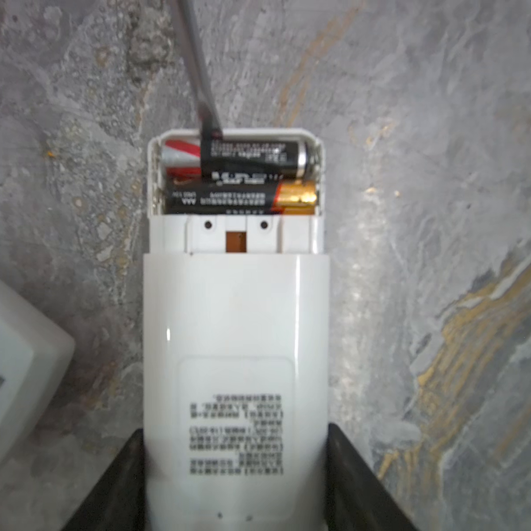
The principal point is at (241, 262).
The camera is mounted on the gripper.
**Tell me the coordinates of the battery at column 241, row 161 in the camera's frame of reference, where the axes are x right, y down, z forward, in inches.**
(0.1, -1.2, 3.3)

